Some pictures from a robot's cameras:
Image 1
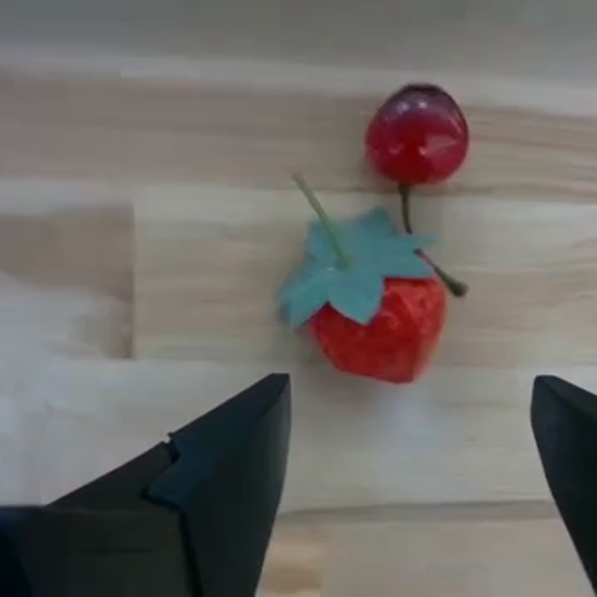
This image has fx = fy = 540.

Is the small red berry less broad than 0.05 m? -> Yes.
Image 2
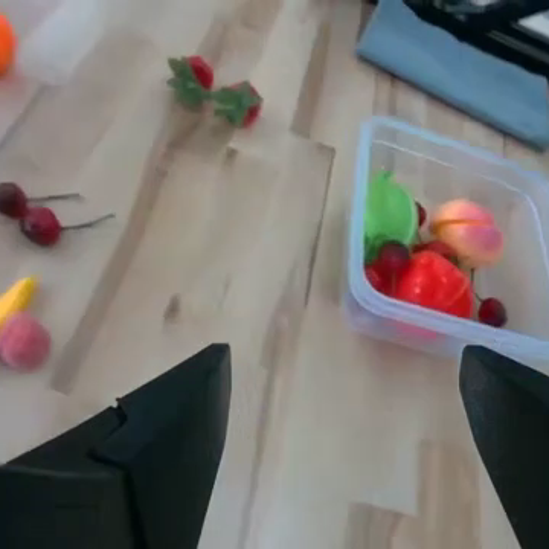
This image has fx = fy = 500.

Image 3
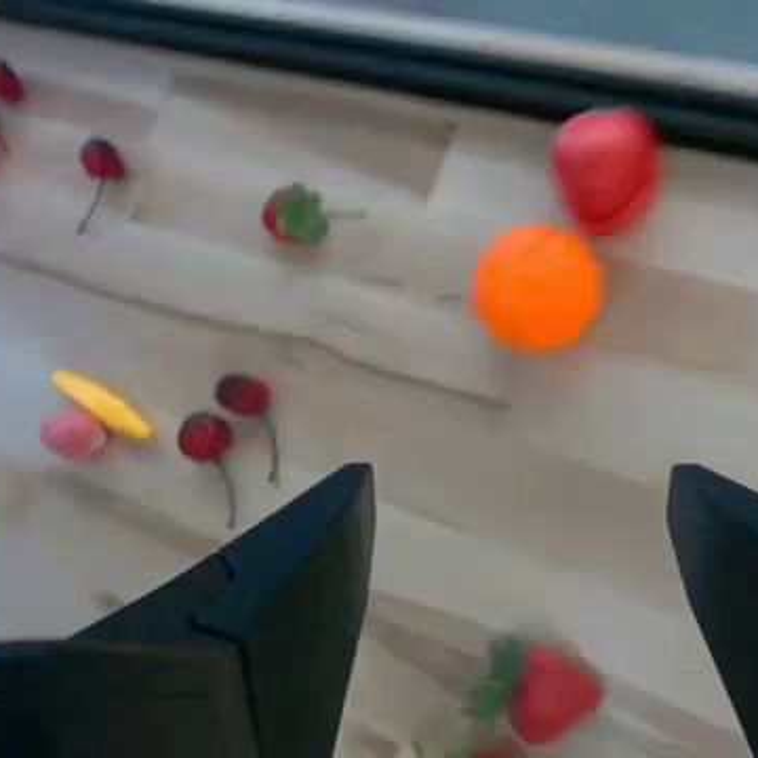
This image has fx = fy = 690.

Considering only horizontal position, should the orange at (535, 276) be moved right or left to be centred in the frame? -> Left.
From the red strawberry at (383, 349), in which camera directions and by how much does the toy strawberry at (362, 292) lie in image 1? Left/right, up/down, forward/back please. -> Left 0.005 m, up 0.012 m, back 0.002 m.
